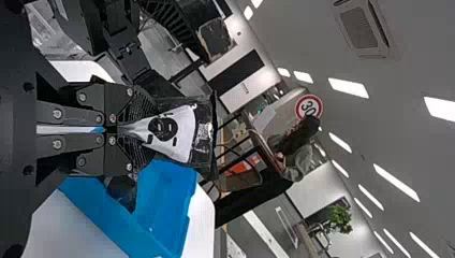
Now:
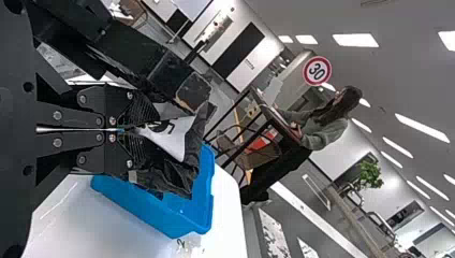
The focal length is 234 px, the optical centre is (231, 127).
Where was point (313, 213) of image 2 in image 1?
[280, 248]
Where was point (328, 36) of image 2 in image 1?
[325, 78]
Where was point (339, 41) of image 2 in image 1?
[333, 85]
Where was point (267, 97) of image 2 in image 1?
[258, 123]
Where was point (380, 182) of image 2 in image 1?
[349, 228]
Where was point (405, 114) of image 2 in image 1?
[382, 166]
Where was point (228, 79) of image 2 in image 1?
[221, 97]
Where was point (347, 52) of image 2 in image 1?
[339, 96]
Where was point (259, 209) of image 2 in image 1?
[227, 234]
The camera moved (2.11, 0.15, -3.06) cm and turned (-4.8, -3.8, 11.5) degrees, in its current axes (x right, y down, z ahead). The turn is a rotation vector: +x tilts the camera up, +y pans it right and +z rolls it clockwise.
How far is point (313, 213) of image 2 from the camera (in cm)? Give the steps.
Match in image 1: (280, 248)
Lens distortion: small
Without the rotation = (280, 248) rotated by (4.8, 3.8, -11.5) degrees = (315, 213)
Disparity in x = 315 - 313 = 2 px, too small to triangulate
Depth ≈ 443.6 cm
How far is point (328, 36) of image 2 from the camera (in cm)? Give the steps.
Match in image 1: (325, 78)
Lens distortion: small
Without the rotation = (325, 78) rotated by (4.8, 3.8, -11.5) degrees = (332, 35)
Disparity in x = 332 - 328 = 4 px, too small to triangulate
Depth ≈ 457.6 cm
